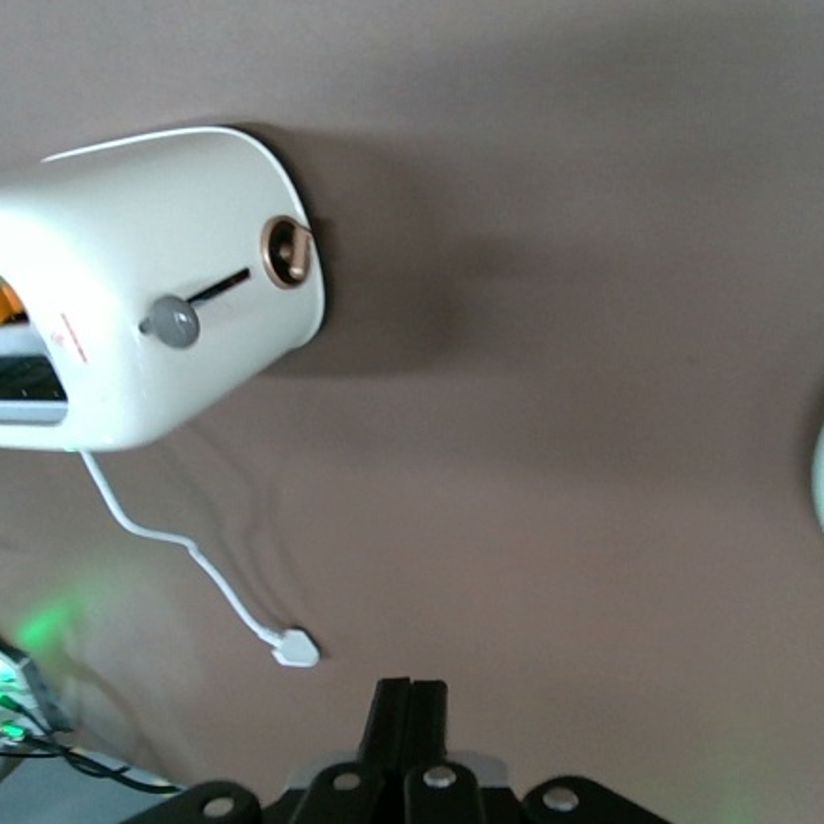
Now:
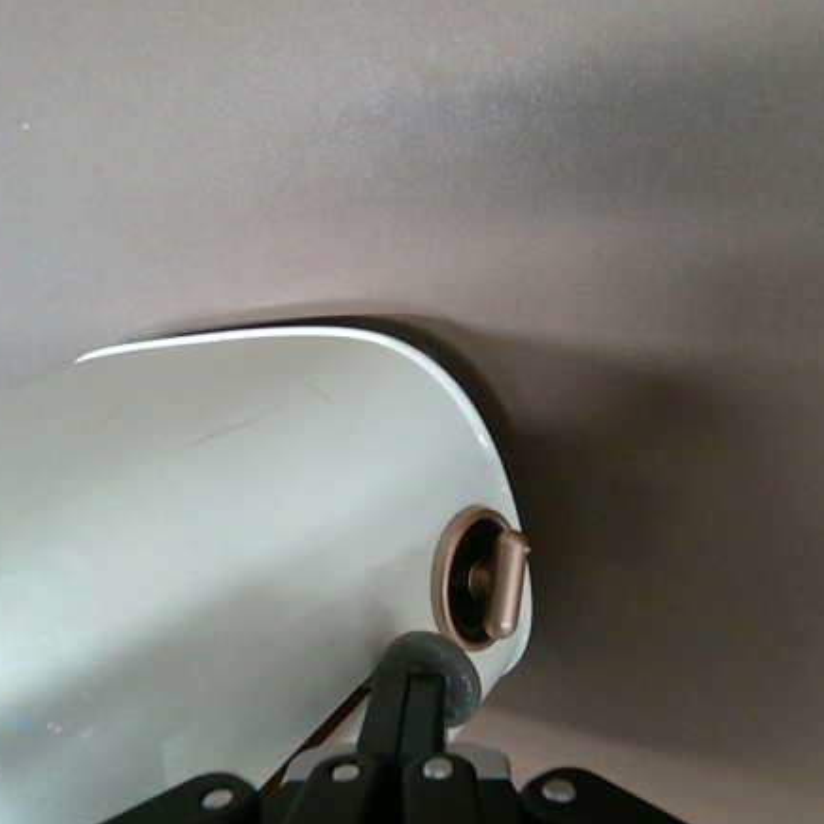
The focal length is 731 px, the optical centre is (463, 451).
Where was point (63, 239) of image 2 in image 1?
[7, 83]
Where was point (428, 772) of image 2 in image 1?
on the gripper
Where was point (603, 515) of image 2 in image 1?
[355, 231]
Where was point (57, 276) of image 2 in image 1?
[1, 112]
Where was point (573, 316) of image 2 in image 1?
[329, 117]
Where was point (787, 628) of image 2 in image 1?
[443, 280]
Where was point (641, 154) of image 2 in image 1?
[350, 30]
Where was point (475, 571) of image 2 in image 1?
[282, 248]
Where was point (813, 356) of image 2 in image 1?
[432, 129]
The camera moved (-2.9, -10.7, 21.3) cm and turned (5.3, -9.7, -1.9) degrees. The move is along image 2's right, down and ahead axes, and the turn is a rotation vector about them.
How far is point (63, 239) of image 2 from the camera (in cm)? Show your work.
Match in image 1: (7, 83)
Lens distortion: small
With the camera's turn undone = (7, 83) rotated by (-5.3, 9.7, 1.9) degrees = (187, 179)
Parallax in x = 187 - 63 = 124 px
Pixels from centre = 187 - 463 = -276 px
Depth = (focal length * move right - pixels from centre * move ahead) / parallax = (731 * (-2.9) - (-276) * 21.3) / 124 = (-2119.9 - (-5878.8)) / 124 = 3758.9 / 124 = 30.3 cm
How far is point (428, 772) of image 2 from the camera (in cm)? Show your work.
Match in image 1: it moves with the camera, so can't triangulate
Estimated depth: about 11.1 cm
